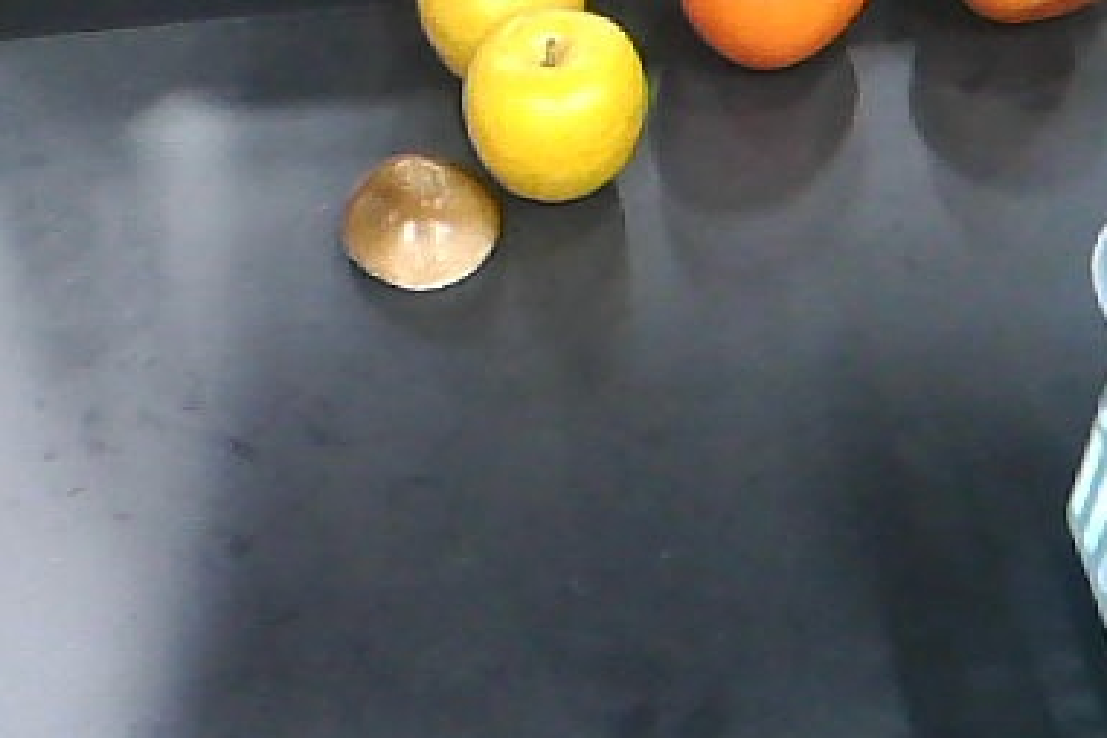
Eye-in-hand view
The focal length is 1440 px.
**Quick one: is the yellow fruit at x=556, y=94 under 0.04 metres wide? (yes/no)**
No

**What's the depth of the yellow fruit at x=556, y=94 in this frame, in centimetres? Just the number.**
60.6

